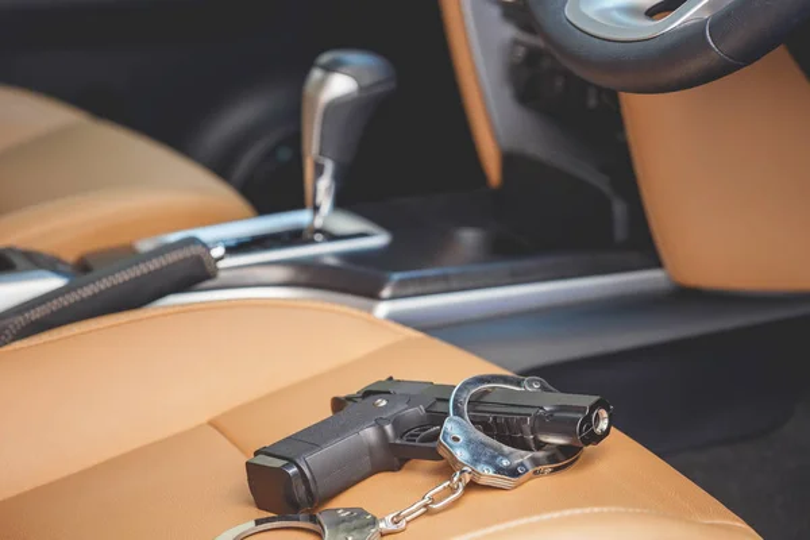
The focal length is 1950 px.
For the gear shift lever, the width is 5 cm.
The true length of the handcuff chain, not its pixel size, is 6 cm.
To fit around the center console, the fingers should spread 19 cm.
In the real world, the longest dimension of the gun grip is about 10 cm.
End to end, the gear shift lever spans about 15 cm.
